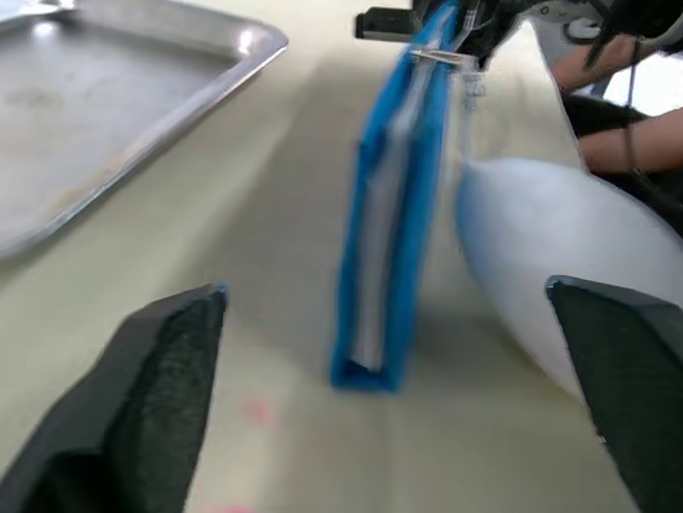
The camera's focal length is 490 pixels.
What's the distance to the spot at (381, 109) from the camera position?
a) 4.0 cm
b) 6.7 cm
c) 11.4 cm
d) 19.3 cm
c
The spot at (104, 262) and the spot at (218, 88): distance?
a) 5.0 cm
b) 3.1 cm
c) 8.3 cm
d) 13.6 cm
d
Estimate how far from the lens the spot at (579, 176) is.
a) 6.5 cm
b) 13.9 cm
b
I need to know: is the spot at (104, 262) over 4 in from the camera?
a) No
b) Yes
b
